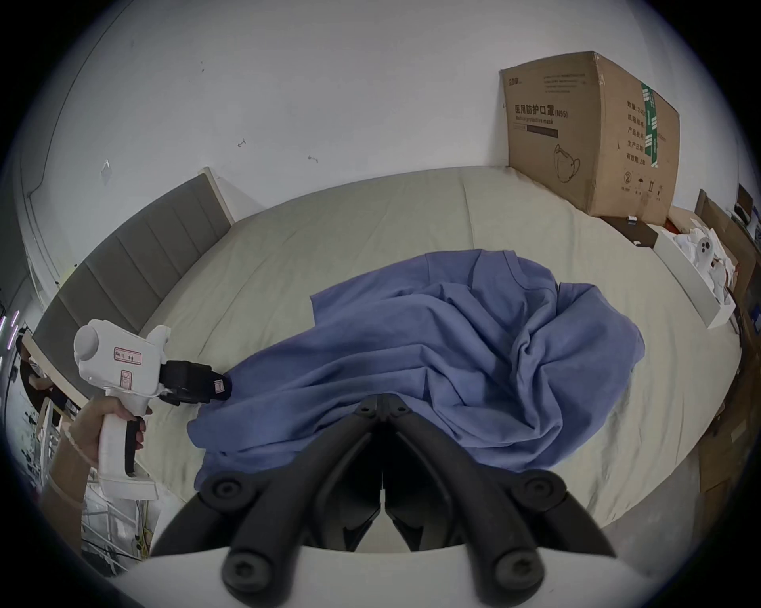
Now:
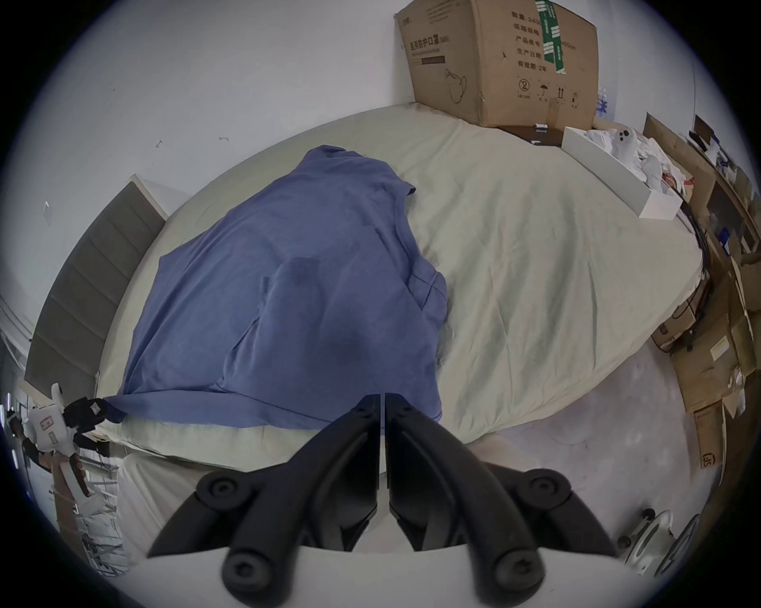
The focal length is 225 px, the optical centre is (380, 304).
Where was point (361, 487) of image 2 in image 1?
on the gripper
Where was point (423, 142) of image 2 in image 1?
[550, 228]
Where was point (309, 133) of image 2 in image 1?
[407, 179]
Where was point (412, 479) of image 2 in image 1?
on the gripper
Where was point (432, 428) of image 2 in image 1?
on the gripper
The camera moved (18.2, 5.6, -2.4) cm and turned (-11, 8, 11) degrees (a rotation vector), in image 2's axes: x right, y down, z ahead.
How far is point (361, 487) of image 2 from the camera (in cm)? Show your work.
In image 1: it moves with the camera, so can't triangulate
Depth: about 7.0 cm
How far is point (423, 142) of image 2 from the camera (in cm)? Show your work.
In image 1: (550, 228)
Lens distortion: too large to triangulate
Depth: about 41.4 cm
